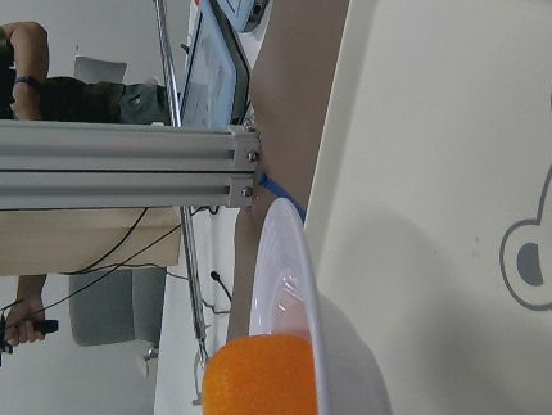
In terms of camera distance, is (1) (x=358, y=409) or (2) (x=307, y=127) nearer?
(1) (x=358, y=409)

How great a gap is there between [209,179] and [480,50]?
28.7 centimetres

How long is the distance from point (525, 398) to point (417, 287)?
0.078m

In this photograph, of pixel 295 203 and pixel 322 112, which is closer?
pixel 322 112

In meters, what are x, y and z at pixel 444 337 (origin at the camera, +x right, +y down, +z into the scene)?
(0.081, 0.062, 0.287)

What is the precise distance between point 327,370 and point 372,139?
0.201 m

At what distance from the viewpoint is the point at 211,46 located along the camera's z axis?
0.715 metres

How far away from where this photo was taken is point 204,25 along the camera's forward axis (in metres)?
0.740

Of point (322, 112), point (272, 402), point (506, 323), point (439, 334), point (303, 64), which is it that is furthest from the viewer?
point (303, 64)

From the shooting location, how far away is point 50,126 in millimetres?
441

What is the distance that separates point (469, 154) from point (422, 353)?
0.105m

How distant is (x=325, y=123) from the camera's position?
373 mm

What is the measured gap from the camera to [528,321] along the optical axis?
0.239 meters

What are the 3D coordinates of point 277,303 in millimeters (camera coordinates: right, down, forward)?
(1, 42, 261)

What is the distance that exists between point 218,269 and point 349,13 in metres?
0.505

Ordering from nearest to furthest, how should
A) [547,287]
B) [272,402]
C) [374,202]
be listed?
[272,402] → [547,287] → [374,202]

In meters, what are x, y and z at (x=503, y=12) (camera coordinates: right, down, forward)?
(0.097, -0.083, 0.248)

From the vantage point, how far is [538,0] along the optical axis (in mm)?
231

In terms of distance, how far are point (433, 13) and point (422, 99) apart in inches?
1.67

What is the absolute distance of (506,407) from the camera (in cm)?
25.2

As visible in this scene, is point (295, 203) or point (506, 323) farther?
point (295, 203)

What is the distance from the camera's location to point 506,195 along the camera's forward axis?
9.78 inches

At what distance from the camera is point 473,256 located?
0.880 ft
